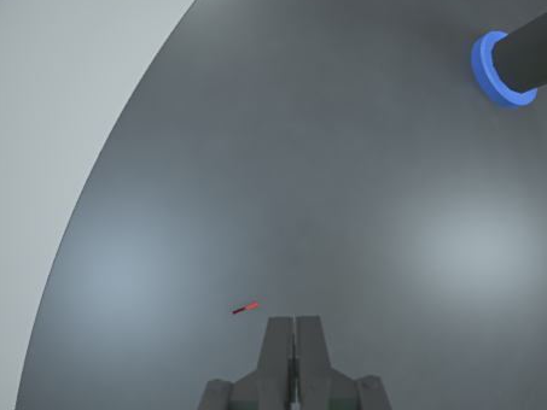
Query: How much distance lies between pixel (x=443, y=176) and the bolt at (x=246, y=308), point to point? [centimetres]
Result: 21.5 centimeters
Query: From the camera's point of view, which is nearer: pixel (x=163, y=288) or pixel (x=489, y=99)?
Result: pixel (x=163, y=288)
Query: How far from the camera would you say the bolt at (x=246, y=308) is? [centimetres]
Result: 28.0 centimeters
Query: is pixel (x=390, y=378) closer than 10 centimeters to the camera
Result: nope
